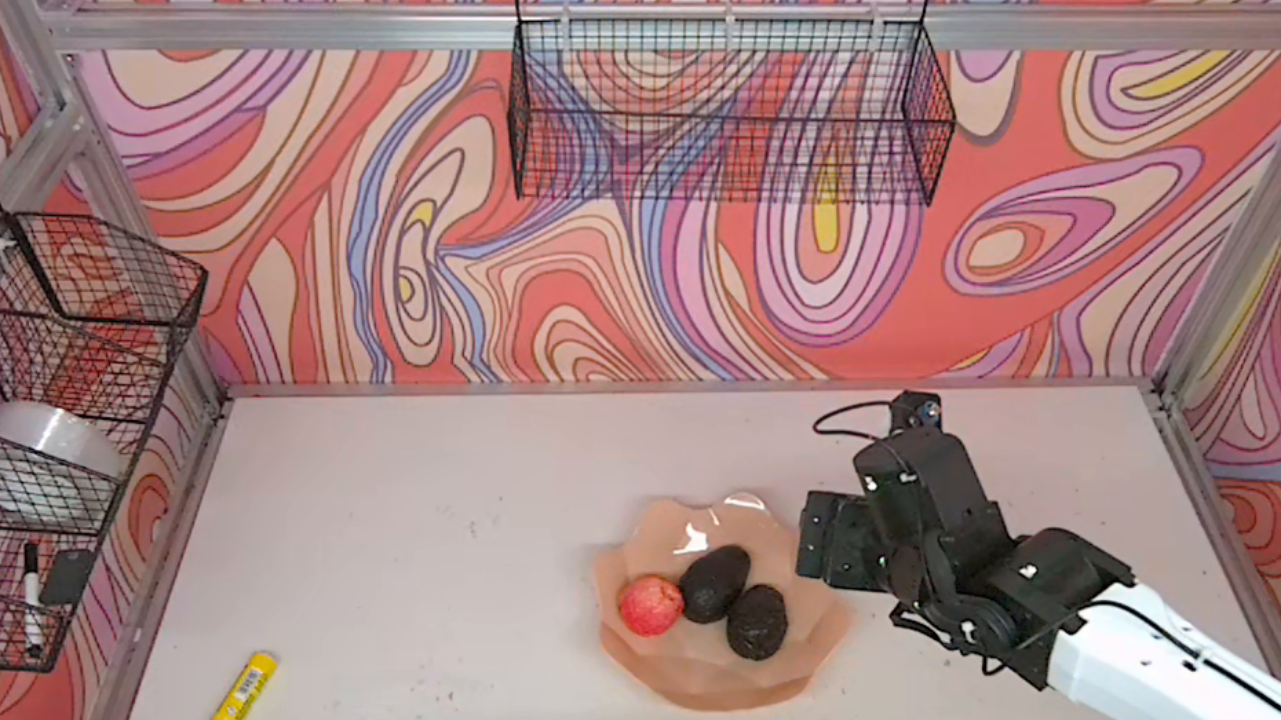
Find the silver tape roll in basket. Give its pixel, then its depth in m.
(68, 450), 0.755 m
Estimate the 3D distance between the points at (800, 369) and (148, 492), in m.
0.784
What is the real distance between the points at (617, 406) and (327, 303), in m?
0.367
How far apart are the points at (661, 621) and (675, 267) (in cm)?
42.8
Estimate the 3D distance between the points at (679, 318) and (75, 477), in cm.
68.9
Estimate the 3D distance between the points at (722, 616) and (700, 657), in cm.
4.6
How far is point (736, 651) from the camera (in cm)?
97.5
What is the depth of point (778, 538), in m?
1.046
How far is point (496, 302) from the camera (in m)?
1.184
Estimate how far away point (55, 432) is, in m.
0.752
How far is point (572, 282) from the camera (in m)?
1.164
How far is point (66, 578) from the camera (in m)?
0.747
